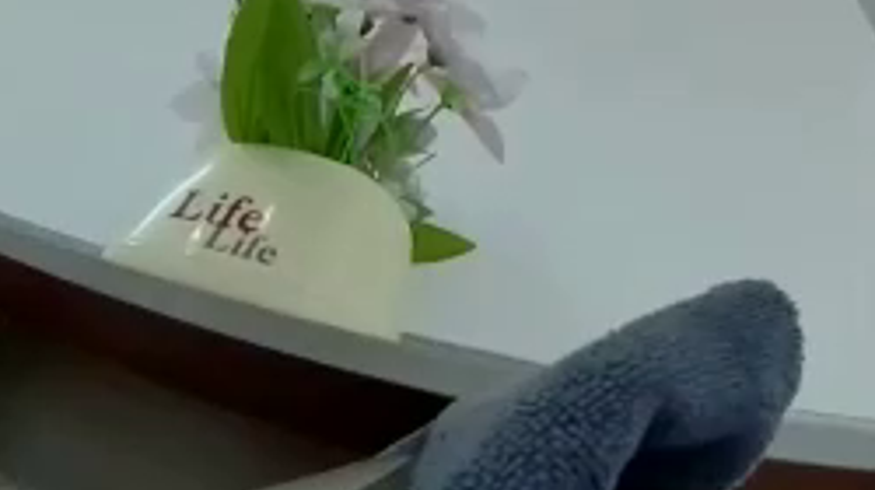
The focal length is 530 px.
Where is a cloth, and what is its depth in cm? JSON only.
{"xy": [663, 411], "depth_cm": 7.4}
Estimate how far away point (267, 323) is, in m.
0.14
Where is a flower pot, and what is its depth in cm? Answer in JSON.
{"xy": [274, 229], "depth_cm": 17.9}
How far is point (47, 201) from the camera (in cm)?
33.1
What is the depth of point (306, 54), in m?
0.20
